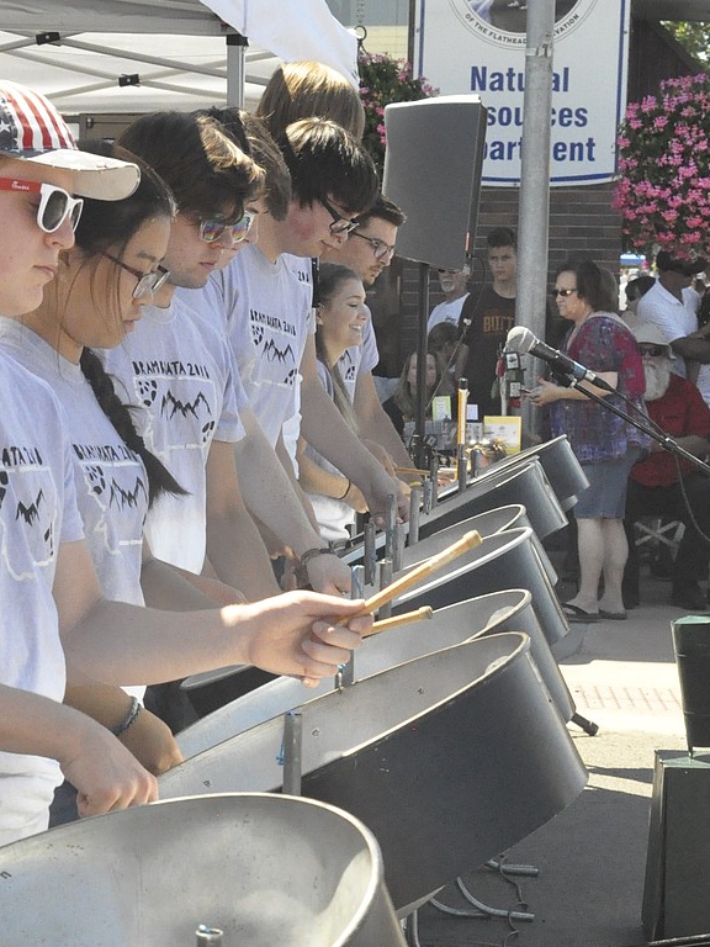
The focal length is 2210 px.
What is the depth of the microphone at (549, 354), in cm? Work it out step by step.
Edge pixels: (507, 333), (596, 381)
True size across the line of sight ≈ 18.0 cm
Size in pixels = √((596 - 507)² + (381 - 333)²) = 101 px
Depth = focal length × true size / size in pixels = 2210 × 18.0 / 101 = 393.9 cm
